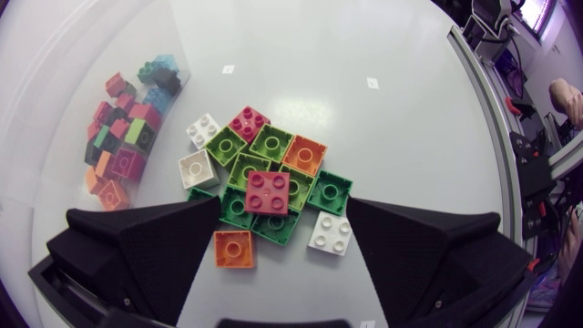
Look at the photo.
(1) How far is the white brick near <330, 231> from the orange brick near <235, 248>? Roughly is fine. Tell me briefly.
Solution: roughly 3 inches
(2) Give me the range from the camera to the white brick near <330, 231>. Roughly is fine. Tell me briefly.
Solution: The white brick near <330, 231> sits about 6 inches away.
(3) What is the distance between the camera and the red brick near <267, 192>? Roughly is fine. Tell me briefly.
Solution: Maybe 6 inches.
